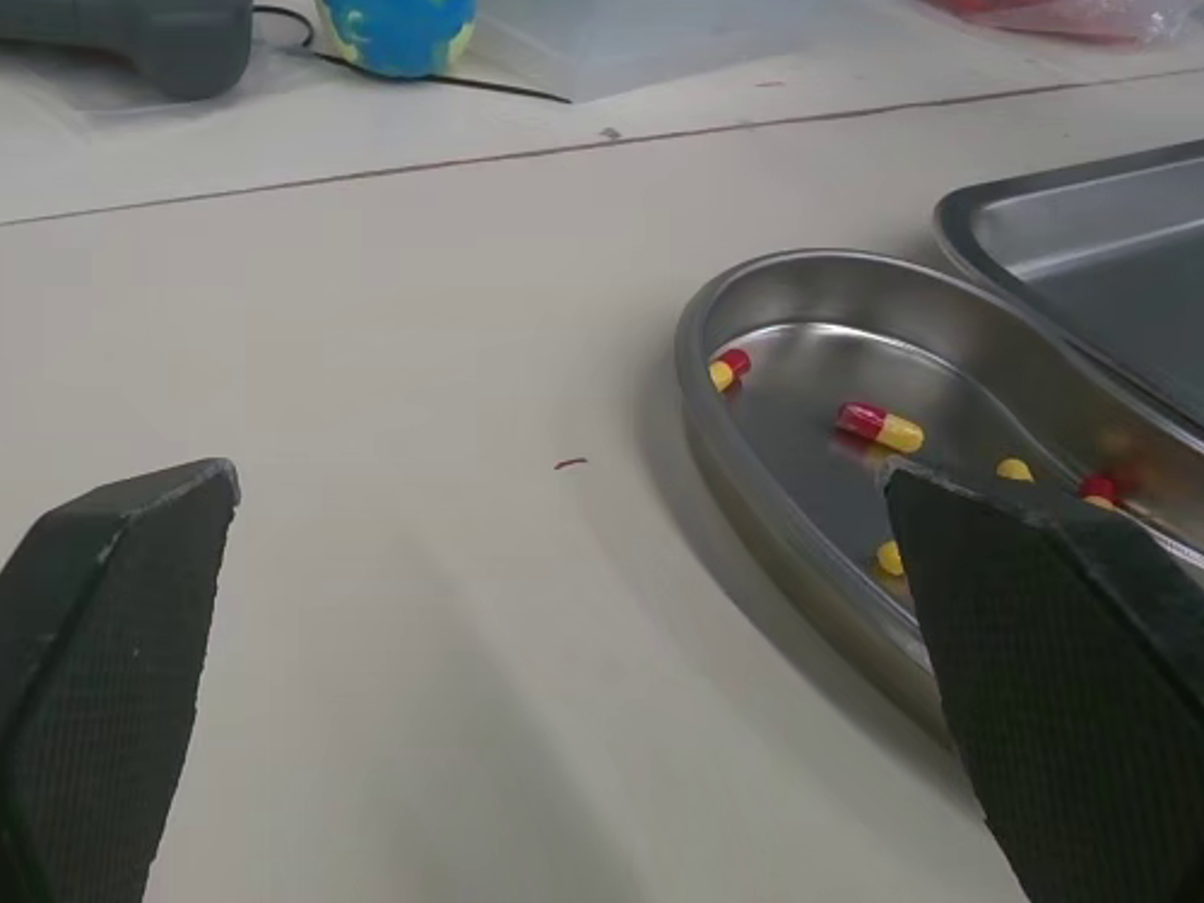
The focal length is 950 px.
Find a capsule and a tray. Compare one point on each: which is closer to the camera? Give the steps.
Capsule: at (858, 420), depth ≈ 23.2 cm
Tray: at (839, 328), depth ≈ 26.2 cm
Compare the depths: 23.2 < 26.2
Closer: capsule
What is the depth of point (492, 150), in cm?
32.6
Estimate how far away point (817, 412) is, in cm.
23.9
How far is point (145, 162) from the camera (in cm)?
29.3
